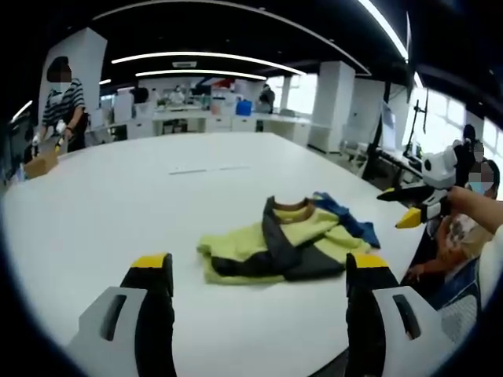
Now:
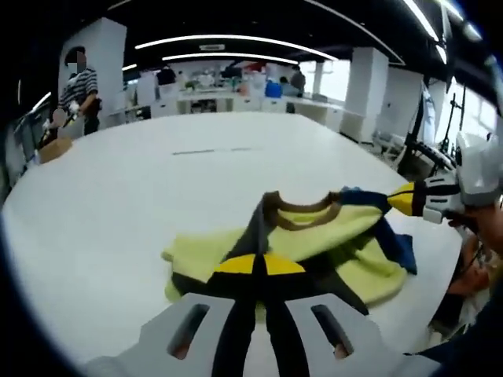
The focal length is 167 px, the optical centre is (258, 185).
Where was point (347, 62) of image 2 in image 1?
[314, 76]
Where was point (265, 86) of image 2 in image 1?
[235, 105]
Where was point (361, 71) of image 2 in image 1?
[328, 84]
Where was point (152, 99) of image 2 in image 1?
[128, 117]
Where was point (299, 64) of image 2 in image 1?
[267, 79]
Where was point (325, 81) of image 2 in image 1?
[293, 95]
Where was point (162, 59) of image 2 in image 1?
[135, 75]
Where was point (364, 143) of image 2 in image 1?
[332, 153]
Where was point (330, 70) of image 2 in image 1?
[297, 84]
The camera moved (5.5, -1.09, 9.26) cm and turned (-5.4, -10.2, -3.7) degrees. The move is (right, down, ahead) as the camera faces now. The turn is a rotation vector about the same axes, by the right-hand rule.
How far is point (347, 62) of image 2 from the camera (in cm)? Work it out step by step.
Same point in image 1: (314, 76)
Lens distortion: too large to triangulate
Depth ≈ 337.9 cm
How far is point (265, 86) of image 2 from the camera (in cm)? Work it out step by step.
Same point in image 1: (235, 105)
Lens distortion: too large to triangulate
Depth ≈ 218.2 cm
